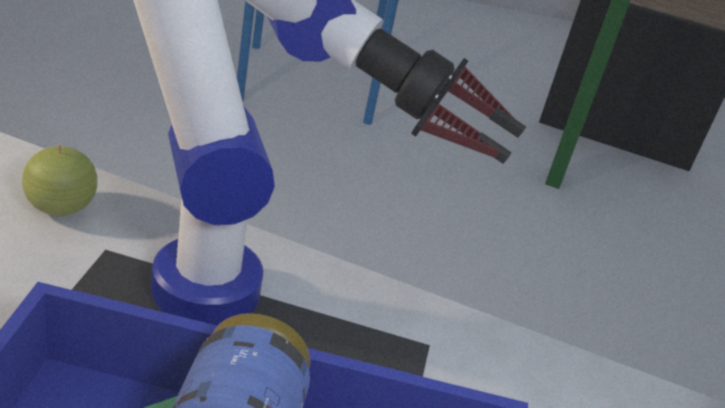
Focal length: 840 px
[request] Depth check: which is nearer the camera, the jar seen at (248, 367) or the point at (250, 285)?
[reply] jar seen at (248, 367)
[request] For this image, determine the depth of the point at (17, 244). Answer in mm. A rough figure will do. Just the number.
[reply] 813
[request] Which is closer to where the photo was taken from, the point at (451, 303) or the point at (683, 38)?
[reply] point at (451, 303)
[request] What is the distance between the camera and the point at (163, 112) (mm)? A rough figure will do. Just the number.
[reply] 2302
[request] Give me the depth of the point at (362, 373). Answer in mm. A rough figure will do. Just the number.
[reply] 653
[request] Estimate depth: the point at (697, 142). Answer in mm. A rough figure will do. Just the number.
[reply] 2537
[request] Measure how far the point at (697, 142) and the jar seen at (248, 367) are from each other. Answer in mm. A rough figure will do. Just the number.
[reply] 2273
